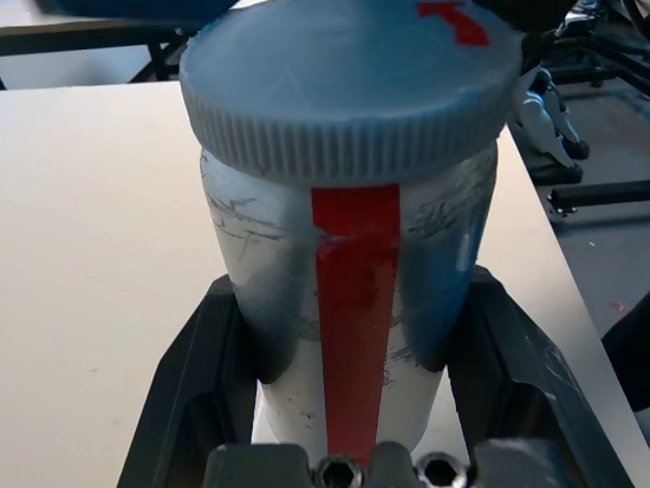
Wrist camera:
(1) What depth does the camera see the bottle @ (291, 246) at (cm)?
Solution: Measured from the camera, the bottle @ (291, 246) is 7.2 cm away.
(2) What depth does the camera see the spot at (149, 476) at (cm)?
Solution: Measured from the camera, the spot at (149, 476) is 6.5 cm away.
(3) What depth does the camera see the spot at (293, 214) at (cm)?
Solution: Measured from the camera, the spot at (293, 214) is 6.8 cm away.
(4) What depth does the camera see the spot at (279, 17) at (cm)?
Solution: Measured from the camera, the spot at (279, 17) is 7.7 cm away.
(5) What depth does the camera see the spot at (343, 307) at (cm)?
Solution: Measured from the camera, the spot at (343, 307) is 7.8 cm away.
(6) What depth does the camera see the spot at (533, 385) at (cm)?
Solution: Measured from the camera, the spot at (533, 385) is 7.3 cm away.
